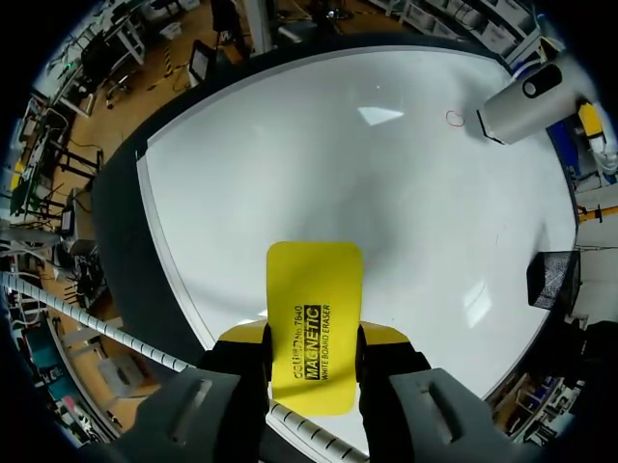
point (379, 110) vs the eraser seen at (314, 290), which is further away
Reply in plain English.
Of point (379, 110) and the eraser seen at (314, 290), the more remote from the camera is point (379, 110).
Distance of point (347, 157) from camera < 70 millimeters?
Nope.
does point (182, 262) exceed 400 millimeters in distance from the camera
Nope.
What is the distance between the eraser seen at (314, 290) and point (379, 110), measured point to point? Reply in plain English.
The Euclidean distance from the eraser seen at (314, 290) to point (379, 110) measures 198 millimeters.
